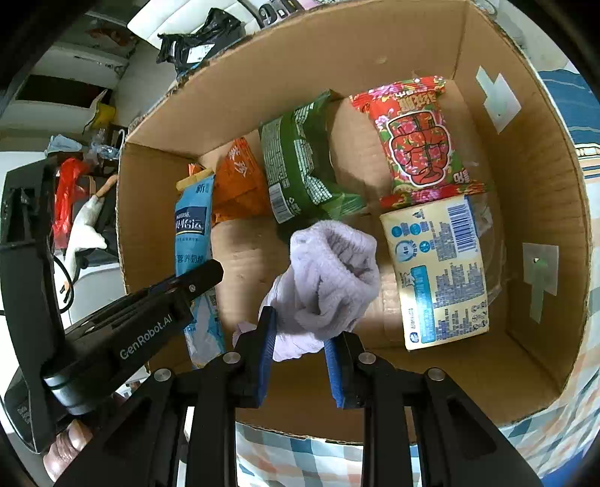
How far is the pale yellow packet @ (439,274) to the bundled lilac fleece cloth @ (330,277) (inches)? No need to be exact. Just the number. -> 3
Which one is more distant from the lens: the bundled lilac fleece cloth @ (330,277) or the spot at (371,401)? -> bundled lilac fleece cloth @ (330,277)
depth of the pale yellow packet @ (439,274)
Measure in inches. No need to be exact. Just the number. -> 5
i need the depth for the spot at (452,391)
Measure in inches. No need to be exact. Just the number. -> 2
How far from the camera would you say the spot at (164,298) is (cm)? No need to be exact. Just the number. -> 11
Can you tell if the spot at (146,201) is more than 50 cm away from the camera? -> No.
